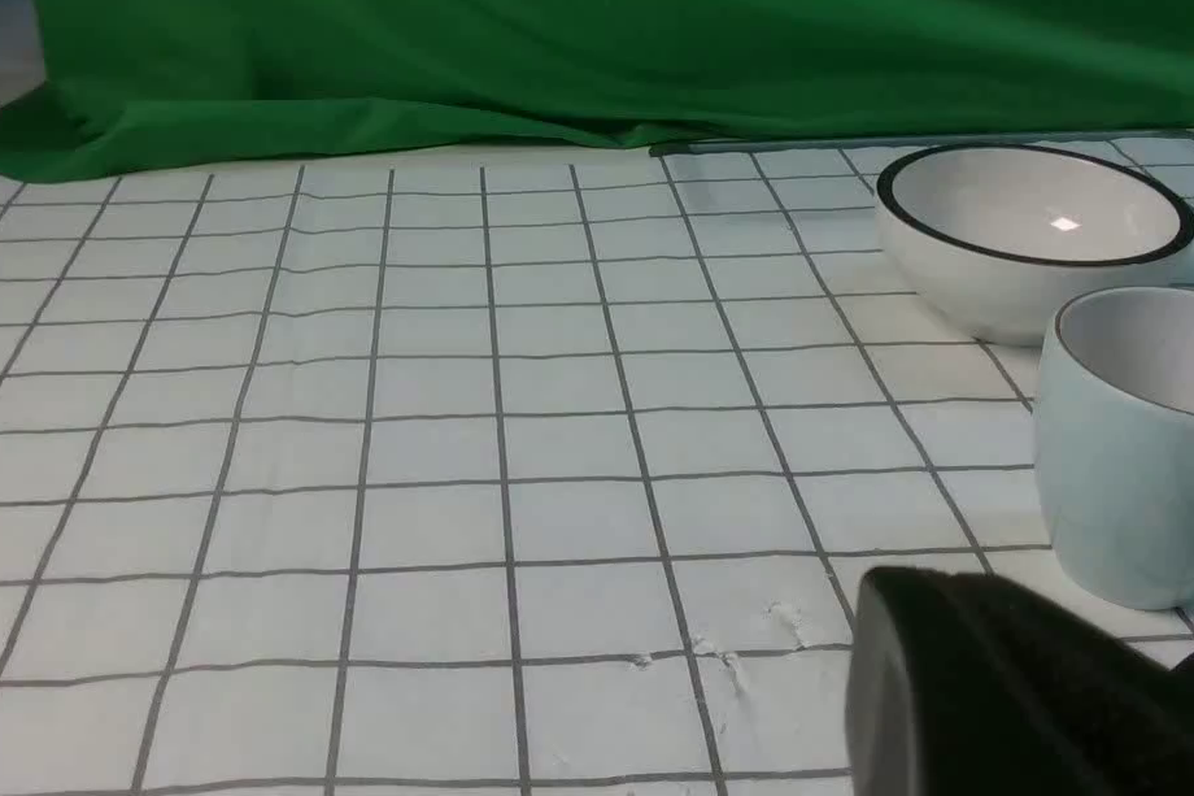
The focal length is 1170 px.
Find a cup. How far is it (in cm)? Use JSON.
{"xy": [1164, 460], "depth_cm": 29.7}
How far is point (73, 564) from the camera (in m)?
0.362
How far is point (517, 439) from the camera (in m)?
0.414
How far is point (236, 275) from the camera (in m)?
0.524
